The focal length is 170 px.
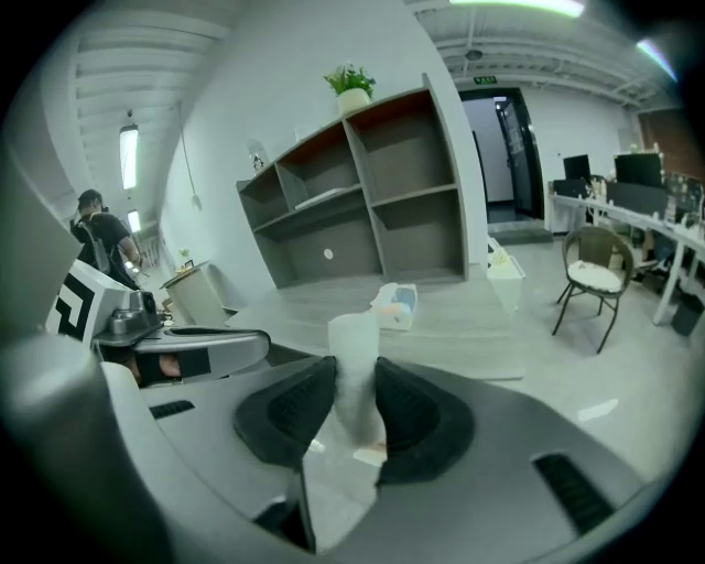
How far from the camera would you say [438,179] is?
0.43 m

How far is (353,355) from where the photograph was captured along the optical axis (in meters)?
0.11

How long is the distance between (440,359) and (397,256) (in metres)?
0.42

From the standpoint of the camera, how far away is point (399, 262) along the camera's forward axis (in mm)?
611

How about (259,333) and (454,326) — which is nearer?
(259,333)

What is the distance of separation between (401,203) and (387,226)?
93 mm

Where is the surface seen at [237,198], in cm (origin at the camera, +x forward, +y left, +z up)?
(81.8, 70.9, 47.4)

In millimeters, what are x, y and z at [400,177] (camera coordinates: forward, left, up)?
(475, -142, 319)

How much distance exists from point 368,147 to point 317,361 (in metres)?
0.61

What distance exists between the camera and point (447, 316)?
32.8 cm

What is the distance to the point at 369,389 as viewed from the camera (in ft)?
0.34

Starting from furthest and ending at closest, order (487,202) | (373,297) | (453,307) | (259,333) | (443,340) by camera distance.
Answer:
1. (487,202)
2. (373,297)
3. (453,307)
4. (443,340)
5. (259,333)

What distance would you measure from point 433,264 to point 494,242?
2.872ft

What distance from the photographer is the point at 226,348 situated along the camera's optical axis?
98 mm

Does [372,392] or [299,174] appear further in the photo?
[299,174]

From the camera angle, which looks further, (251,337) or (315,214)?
(315,214)

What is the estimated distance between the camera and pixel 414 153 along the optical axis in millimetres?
424

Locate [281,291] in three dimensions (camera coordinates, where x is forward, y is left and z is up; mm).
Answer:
(796, 375, -69)

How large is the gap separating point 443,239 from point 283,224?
2.239 ft

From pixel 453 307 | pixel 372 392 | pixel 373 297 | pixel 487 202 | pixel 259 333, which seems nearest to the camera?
pixel 372 392

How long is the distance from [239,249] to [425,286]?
1184 millimetres

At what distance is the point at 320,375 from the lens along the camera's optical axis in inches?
3.58

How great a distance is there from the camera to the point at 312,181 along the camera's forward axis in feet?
1.98
